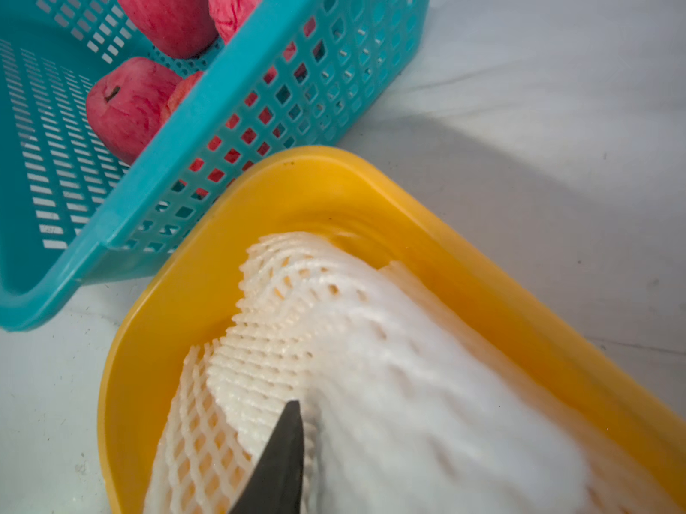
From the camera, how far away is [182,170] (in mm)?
87

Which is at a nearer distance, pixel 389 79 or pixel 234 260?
pixel 234 260

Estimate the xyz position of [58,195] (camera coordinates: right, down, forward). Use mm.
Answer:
(-161, -33, 152)

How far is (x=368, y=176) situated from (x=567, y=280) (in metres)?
0.099

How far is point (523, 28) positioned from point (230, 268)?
19.7cm

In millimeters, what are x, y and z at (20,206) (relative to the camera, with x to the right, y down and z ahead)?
(-160, -23, 132)

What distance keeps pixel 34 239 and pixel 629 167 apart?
0.881 feet

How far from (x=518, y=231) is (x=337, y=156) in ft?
0.307

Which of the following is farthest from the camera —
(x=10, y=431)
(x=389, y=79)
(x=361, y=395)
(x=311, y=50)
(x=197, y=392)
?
(x=10, y=431)

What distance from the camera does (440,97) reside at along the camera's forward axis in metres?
0.167

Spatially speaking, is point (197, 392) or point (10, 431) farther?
point (10, 431)

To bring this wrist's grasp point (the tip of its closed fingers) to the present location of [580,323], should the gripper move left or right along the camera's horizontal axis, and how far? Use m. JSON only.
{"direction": "right", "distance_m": 0.104}

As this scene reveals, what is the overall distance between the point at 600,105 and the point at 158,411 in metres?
0.253

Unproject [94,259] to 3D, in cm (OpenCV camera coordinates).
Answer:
(-8.3, 0.1, 9.1)

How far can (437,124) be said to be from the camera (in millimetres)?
165

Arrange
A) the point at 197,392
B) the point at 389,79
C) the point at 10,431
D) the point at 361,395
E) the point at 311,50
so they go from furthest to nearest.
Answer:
the point at 10,431 > the point at 389,79 > the point at 197,392 > the point at 311,50 > the point at 361,395

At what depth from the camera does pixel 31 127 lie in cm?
17.5

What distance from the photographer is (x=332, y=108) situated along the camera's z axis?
0.147 m

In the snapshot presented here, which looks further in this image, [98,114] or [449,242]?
[98,114]

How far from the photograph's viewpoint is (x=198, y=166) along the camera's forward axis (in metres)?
0.110

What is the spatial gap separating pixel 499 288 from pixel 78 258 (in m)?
0.132

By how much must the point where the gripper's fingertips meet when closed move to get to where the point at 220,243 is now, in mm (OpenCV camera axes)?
(-53, -55, 38)

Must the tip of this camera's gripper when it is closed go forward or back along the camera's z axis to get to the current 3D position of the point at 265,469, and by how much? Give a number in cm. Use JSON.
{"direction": "back", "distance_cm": 3.0}

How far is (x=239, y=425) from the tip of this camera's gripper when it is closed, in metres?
0.043

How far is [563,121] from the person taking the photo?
5.65 inches

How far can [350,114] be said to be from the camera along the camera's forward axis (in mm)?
165

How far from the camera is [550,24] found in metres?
0.154
